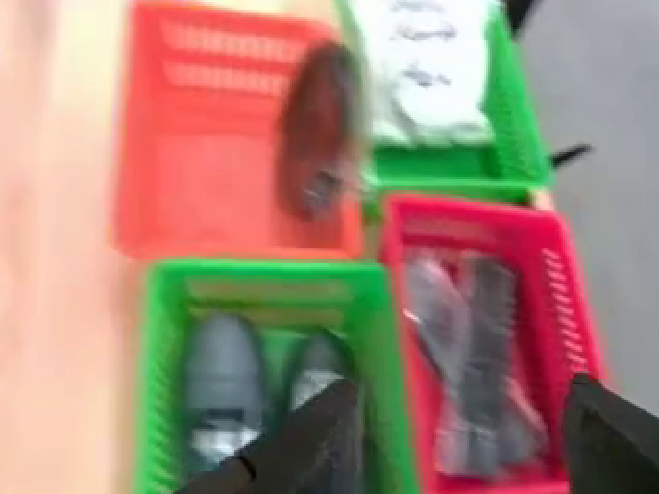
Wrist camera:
The off-center distance of the orange tray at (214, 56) from the gripper centerline is 0.120 m left.
In the gripper's forward direction, the gap from the tips to the orange tray measures 0.290 m.
On the wrist cam picture, the orange tray is away from where the fingers aim, vertically, by 0.058 m up.
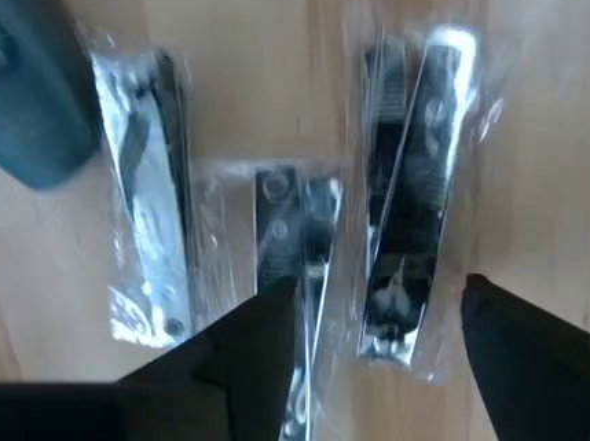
The off-center distance of the bagged nail clipper at (428, 65) from the gripper centerline is 0.009 m right.
In the gripper's forward direction, the gap from the tips to the bagged nail clipper at (428, 65) measures 0.009 m.
On the wrist cam picture, the bagged nail clipper at (428, 65) is away from where the fingers aim, vertically, by 0.053 m up.
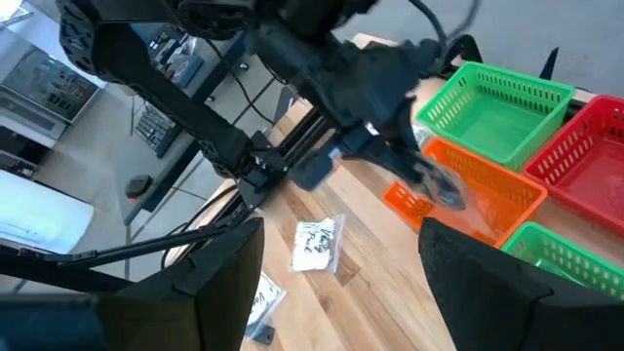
The off-center distance of the orange tray at (505, 195) from the gripper centerline is 0.224 m right.
In the gripper's forward direction, the gap from the tips to the orange tray at (505, 195) measures 0.254 m.
